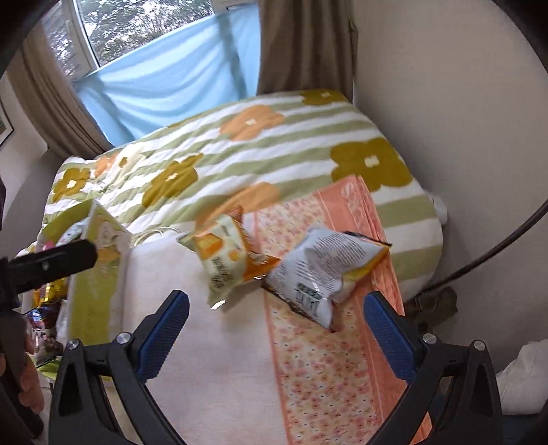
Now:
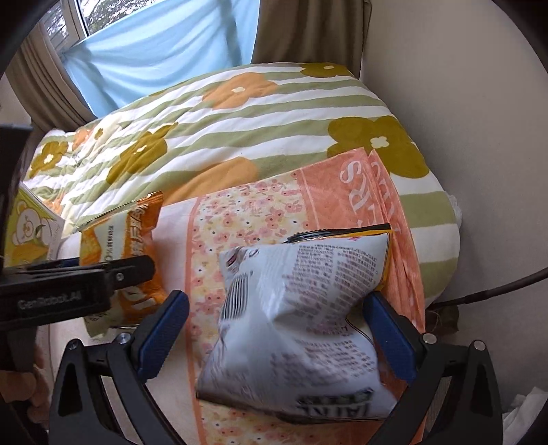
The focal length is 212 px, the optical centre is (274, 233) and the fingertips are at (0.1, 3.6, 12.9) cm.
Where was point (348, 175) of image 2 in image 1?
[347, 193]
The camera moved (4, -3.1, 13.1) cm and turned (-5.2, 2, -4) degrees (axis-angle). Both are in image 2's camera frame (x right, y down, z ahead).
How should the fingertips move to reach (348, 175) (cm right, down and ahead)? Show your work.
Same point in image 1: (347, 193)
Lens distortion: small
With the camera's turn undone = (347, 193) rotated by (5.2, -2, 4) degrees = (344, 178)
Shift in x = 344 − 348 = -4 px, too small to triangulate
Estimated depth ≈ 18.0 cm
Right of the camera ≈ 6.8 cm
Down from the camera ≈ -5.4 cm
From the fingertips = (right, down, depth) − fingertips = (6.8, -5.4, 18.0) − (0.1, 3.6, 12.9) = (6.7, -9.0, 5.1) cm
Between the fingers? no
